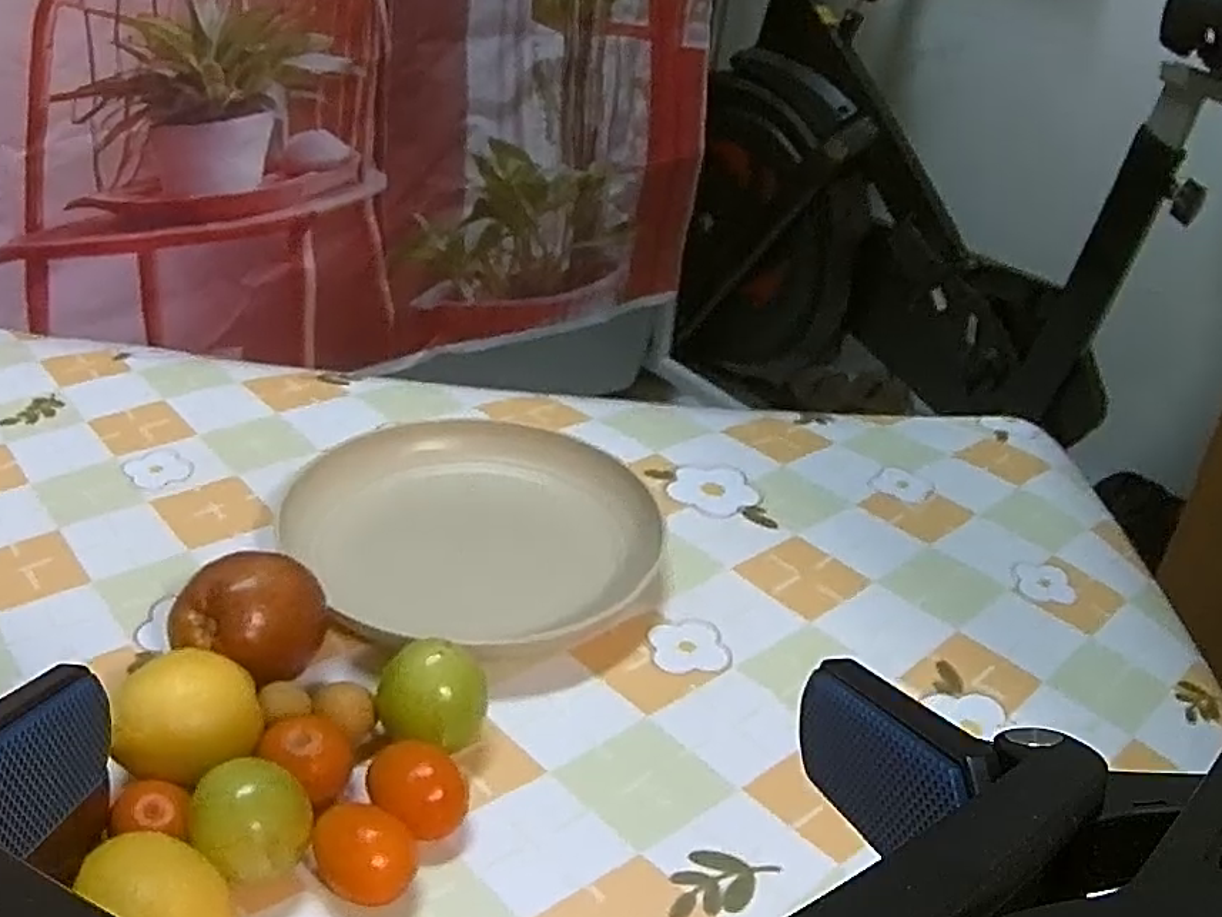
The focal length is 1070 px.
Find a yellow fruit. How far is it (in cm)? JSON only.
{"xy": [150, 882], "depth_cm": 31.3}
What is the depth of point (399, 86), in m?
1.185
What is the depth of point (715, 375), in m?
1.654
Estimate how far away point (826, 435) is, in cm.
66.4
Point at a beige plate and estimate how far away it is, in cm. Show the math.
Pixel: (484, 534)
Edge pixels: (280, 508), (660, 562)
Apparent size = √((660 − 280)² + (562 − 508)²) = 384 px
Real size ≈ 19.5 cm
Depth = focal length × real size / apparent size = 1070 × 19.5 / 384 = 54.3 cm
